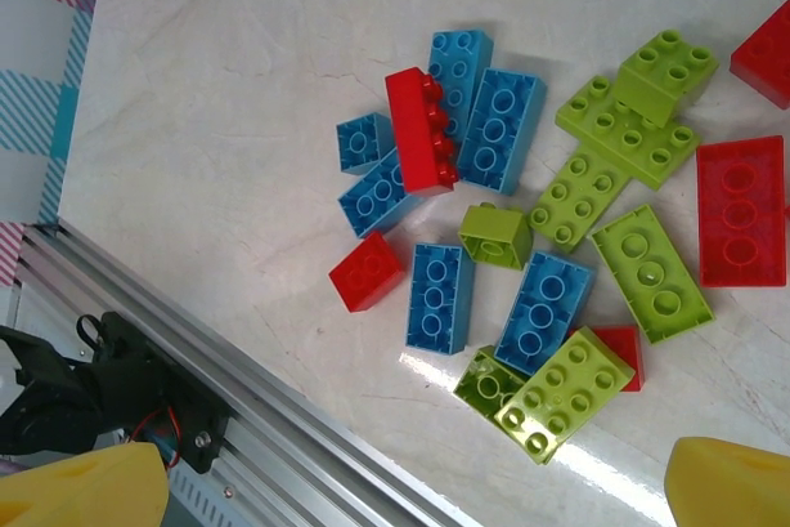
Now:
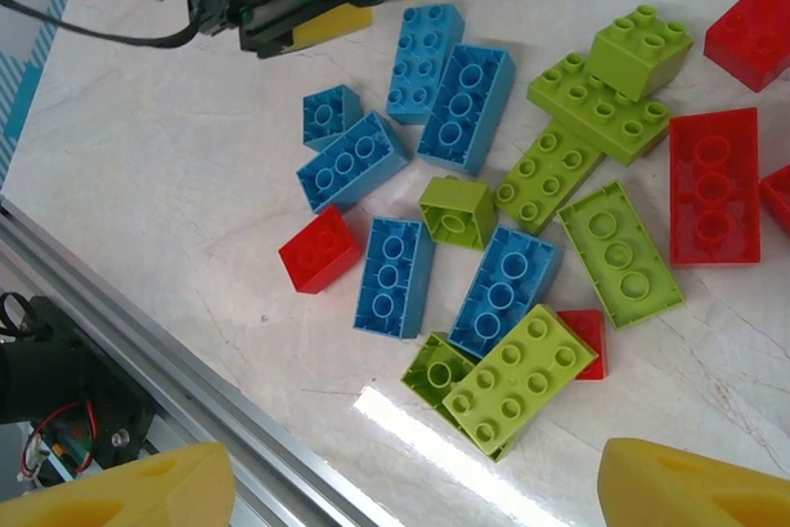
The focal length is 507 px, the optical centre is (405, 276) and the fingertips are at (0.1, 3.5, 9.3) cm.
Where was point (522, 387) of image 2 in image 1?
[566, 406]
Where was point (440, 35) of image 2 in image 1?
[470, 63]
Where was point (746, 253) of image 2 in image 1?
[773, 275]
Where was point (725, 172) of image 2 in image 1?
[751, 198]
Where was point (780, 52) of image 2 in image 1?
out of view
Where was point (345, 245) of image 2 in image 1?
[391, 268]
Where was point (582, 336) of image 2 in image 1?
[618, 354]
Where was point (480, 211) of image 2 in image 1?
[516, 237]
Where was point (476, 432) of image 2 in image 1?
[527, 444]
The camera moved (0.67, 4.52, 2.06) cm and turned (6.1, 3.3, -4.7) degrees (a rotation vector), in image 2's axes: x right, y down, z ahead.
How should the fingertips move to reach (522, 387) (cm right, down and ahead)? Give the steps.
Same point in image 1: (566, 406)
Lens distortion: small
Corrected for the turn = (566, 406) rotated by (-6.1, -3.3, 4.7) degrees = (526, 475)
Parallax in y = 475 − 387 = 88 px
Pixels from centre = 475 − 276 = 199 px
Depth = (focal length × move down − pixels from centre × move ahead) / parallax = (507 × 4.52 − 199 × 2.06) / 88 = (2291.64 − 409.94) / 88 = 1881.7 / 88 = 21.4 cm
Right of the camera = (x − centre x) × depth / focal length = (522 − 405) × 21.4 / 507 = 4.9 cm
Down from the camera = (y − centre y) × depth / focal length = (387 − 276) × 21.4 / 507 = 4.7 cm
Offset = (right, down, depth) − fingertips = (4.9, 4.7, 21.4) − (0.1, 3.5, 9.3) = (4.8, 1.2, 12.1) cm
Is that point where the fingertips would close? no
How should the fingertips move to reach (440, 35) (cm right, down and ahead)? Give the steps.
Same point in image 1: (470, 63)
Lens distortion: small
Corrected for the turn = (470, 63) rotated by (-6.1, -3.3, 4.7) degrees = (453, 130)
Parallax in y = 130 − 35 = 95 px
Pixels from centre = 130 − 276 = -146 px
Depth = (focal length × move down − pixels from centre × move ahead) / parallax = (507 × 4.52 − (-146) × 2.06) / 95 = (2291.64 − (-300.76)) / 95 = 2592.4 / 95 = 27.3 cm
Right of the camera = (x − centre x) × depth / focal length = (440 − 405) × 27.3 / 507 = 1.9 cm
Down from the camera = (y − centre y) × depth / focal length = (35 − 276) × 27.3 / 507 = -13.0 cm
Offset = (right, down, depth) − fingertips = (1.9, -13.0, 27.3) − (0.1, 3.5, 9.3) = (1.8, -16.5, 18.0) cm
Is that point where the fingertips would close? no
